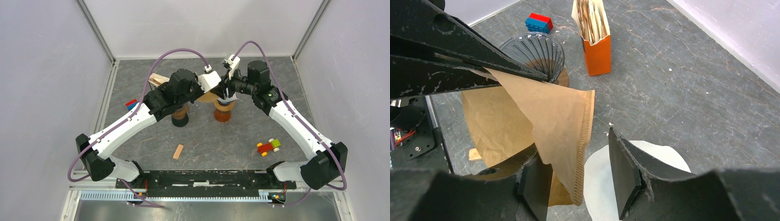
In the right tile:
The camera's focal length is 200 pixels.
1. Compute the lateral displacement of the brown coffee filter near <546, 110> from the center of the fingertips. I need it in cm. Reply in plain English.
2.1 cm left to line up with the brown coffee filter near <546, 110>.
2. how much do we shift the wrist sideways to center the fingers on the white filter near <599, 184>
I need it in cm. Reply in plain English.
Maybe 1.7 cm right.
